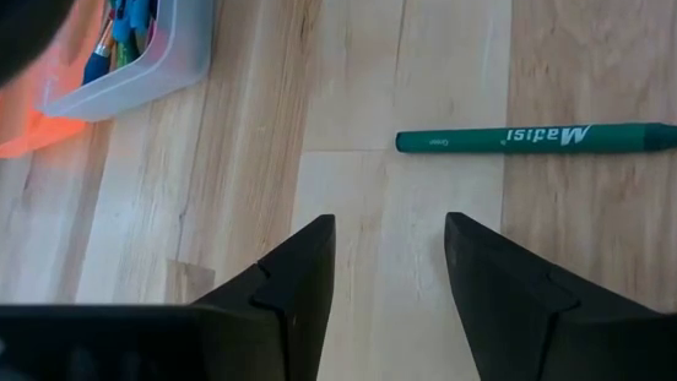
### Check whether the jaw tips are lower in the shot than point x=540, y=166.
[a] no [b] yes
[b]

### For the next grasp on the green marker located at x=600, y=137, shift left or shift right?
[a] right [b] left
[a]

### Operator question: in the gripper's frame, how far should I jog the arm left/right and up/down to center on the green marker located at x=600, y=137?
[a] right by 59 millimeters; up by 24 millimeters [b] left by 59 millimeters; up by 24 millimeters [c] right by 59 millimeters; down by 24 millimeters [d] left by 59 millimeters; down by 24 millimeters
[a]

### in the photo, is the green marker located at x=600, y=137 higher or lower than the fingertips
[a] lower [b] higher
[b]

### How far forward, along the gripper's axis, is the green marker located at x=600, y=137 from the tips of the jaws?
12 millimeters

